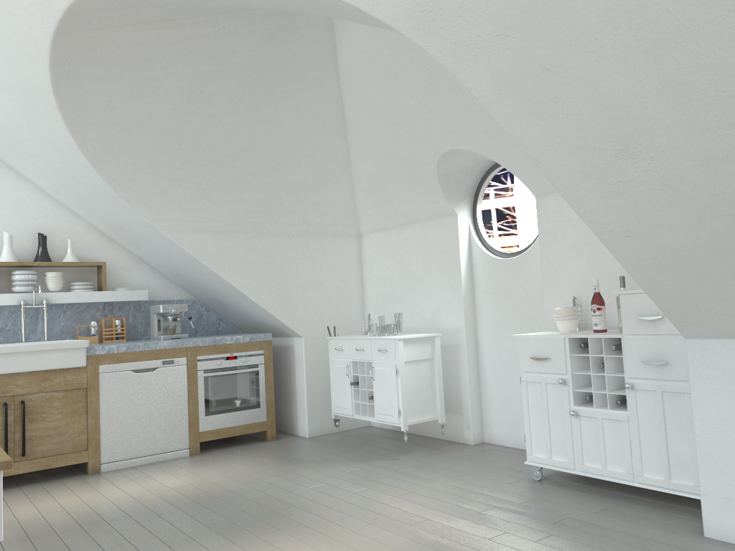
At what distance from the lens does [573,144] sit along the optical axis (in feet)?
7.51

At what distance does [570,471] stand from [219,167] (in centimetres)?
335

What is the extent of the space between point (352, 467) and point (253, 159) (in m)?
2.49

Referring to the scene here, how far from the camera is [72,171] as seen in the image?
4.93m

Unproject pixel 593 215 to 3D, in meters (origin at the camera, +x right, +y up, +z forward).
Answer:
(0.91, 0.16, 2.57)

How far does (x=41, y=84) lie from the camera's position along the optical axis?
3.88 metres

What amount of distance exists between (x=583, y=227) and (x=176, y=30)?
2862mm

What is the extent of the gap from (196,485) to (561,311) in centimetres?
270

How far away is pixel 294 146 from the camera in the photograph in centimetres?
512

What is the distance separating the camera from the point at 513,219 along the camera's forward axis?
41.4 metres

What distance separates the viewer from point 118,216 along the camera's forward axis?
5344mm

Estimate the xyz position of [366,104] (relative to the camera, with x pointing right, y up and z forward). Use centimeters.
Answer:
(-1, 115, 481)

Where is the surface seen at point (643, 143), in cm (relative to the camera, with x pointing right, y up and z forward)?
(93, 38, 214)

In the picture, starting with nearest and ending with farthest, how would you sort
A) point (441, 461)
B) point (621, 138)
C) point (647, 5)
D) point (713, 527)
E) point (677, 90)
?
point (647, 5)
point (677, 90)
point (621, 138)
point (713, 527)
point (441, 461)

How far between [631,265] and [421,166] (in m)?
2.52

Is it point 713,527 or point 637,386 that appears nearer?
point 713,527

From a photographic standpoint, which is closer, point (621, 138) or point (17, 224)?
point (621, 138)

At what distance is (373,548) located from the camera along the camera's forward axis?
302cm

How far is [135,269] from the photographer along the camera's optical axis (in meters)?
6.10

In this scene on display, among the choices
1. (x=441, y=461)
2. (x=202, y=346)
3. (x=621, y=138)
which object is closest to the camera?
(x=621, y=138)

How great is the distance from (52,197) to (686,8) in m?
5.47

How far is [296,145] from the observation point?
16.8 feet
